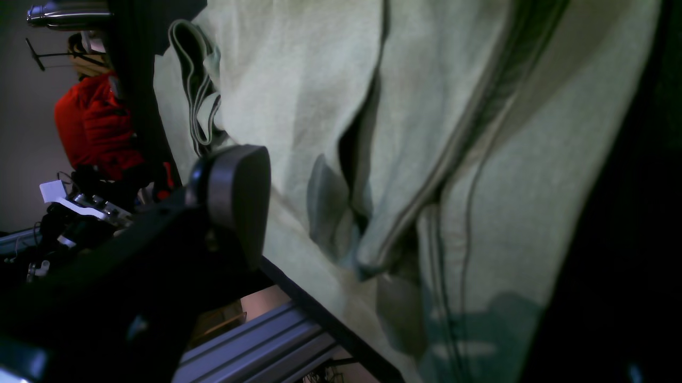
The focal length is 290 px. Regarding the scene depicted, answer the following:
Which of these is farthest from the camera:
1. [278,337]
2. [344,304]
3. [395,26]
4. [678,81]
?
[278,337]

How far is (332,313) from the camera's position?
7.71 inches

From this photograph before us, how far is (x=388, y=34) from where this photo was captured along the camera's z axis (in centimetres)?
11.0

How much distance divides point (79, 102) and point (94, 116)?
0.08m

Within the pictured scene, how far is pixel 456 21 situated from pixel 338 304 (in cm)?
16.3

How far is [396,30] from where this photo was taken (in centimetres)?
10.8

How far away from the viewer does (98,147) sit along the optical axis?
1257 mm

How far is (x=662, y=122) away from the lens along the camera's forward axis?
6.3 centimetres

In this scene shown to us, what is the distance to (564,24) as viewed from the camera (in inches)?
2.47

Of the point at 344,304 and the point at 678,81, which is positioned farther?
the point at 344,304

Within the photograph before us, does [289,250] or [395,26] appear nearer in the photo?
[395,26]

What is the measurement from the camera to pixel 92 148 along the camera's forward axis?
1.25m

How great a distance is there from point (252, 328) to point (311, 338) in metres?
0.07

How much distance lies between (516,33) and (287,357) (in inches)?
13.46

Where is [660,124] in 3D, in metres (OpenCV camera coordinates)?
(0.070, -0.015, 0.063)

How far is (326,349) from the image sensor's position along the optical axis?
33.4 cm

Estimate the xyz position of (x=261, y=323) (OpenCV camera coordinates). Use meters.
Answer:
(-0.094, 0.155, 0.343)
